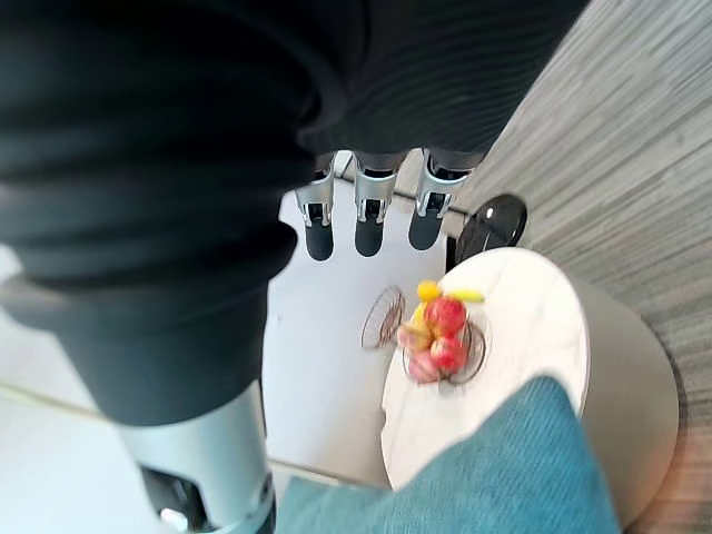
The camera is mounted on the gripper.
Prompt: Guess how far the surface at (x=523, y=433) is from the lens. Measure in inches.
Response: Somewhere near 7.2 in.

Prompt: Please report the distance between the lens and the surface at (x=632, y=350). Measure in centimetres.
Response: Around 57.0 cm.

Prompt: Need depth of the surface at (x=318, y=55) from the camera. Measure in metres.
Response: 0.049 m, roughly.

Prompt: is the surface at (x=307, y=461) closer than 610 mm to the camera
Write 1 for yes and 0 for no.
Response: 0

